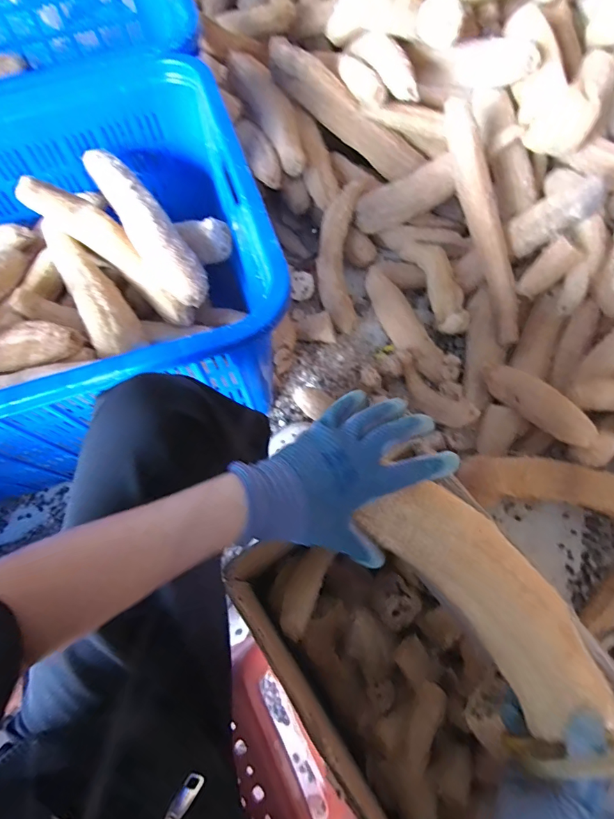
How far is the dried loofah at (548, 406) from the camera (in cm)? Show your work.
Edge pixels: (489, 369), (595, 442)
Real span ≈ 21.3 cm
Span in pixels = √((595 - 489)² + (442 - 369)²) = 129 px
Focal length ≈ 440 px
Depth = focal length · real span / span in pixels = 440 · 21.3 / 129 = 72.7 cm
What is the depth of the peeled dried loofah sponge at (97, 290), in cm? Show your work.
Edge pixels: (45, 218), (111, 356)
Real span ≈ 26.2 cm
Span in pixels = √((111 - 45)² + (356 - 218)²) = 153 px
Depth = focal length · real span / span in pixels = 440 · 26.2 / 153 = 75.3 cm
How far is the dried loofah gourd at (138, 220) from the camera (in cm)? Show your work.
Edge pixels: (89, 150), (200, 306)
Real span ≈ 31.7 cm
Span in pixels = √((200 - 89)² + (306 - 150)²) = 191 px
Depth = focal length · real span / span in pixels = 440 · 31.7 / 191 = 73.0 cm
